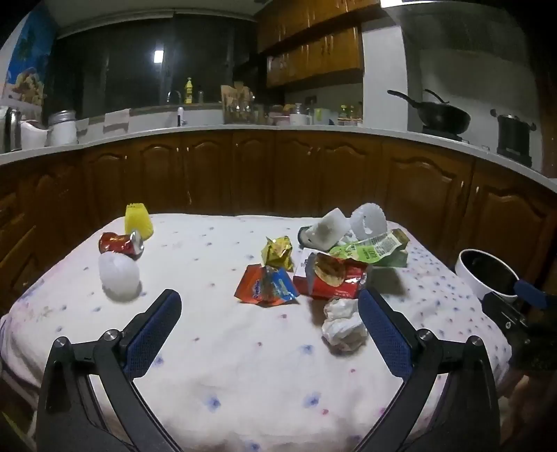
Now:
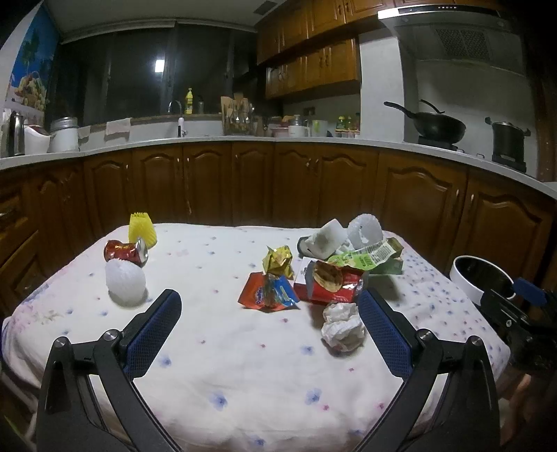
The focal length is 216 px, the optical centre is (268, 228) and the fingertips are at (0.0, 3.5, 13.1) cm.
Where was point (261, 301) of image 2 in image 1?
[259, 295]
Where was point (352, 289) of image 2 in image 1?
[355, 284]
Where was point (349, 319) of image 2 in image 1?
[352, 316]
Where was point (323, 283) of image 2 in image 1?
[324, 277]
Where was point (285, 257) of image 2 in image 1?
[285, 248]
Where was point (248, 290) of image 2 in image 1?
[245, 283]
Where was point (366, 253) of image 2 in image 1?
[370, 244]
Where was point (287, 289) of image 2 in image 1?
[287, 282]
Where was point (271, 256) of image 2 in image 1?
[269, 247]
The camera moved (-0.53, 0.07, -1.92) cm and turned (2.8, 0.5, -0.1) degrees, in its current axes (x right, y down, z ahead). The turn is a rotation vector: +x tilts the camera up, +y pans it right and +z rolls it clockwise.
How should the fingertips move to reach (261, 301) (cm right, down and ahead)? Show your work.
Same point in image 1: (259, 295)
Lens distortion: small
Corrected for the turn = (259, 295) rotated by (-2.8, -0.5, 0.1) degrees = (257, 307)
Shift in y = 307 - 301 = 6 px, too small to triangulate
Depth ≈ 29.7 cm
Right of the camera ≈ -0.9 cm
Down from the camera ≈ 10.5 cm
Offset = (right, down, depth) - fingertips = (-0.9, 10.5, 29.7) - (0.0, 3.5, 13.1) = (-0.9, 7.0, 16.6) cm
Would the fingertips close on that exact spot? no
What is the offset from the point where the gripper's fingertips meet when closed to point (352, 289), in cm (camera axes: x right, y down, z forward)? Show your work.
Same point in image 1: (355, 284)
Lens distortion: small
Corrected for the turn = (355, 284) rotated by (-2.8, -0.5, 0.1) degrees = (354, 295)
Shift in y = 295 - 289 = 6 px, too small to triangulate
Depth ≈ 26.5 cm
Right of the camera ≈ 11.4 cm
Down from the camera ≈ 8.3 cm
Offset = (right, down, depth) - fingertips = (11.4, 8.3, 26.5) - (0.0, 3.5, 13.1) = (11.4, 4.8, 13.4) cm
Would the fingertips close on that exact spot? no
